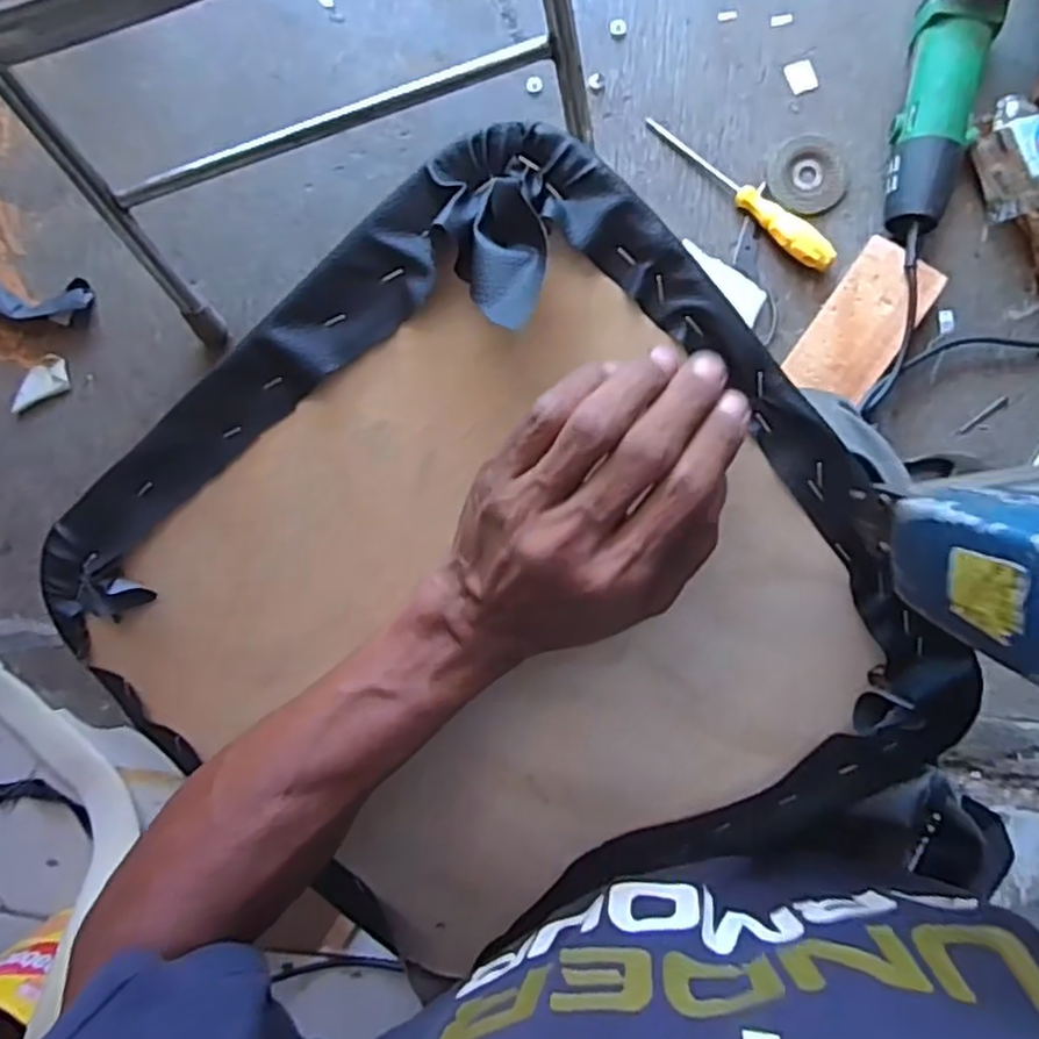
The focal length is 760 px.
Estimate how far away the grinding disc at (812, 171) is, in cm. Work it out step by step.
Opposite edges: (806, 134), (806, 216)
Real size across the view ≈ 7.9 cm
Size in the image = 216 − 134 = 82 px
Distance = focal length × real size ÷ size in the image = 760 × 7.9 ÷ 82 = 73.2 cm
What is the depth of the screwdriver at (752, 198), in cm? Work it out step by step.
Opposite edges: (647, 117), (828, 269)
Real size across the view ≈ 22.7 cm
Size in the image = √((828 − 647)² + (269 − 117)²) = 236 px
Distance = focal length × real size ÷ size in the image = 760 × 22.7 ÷ 236 = 73.1 cm
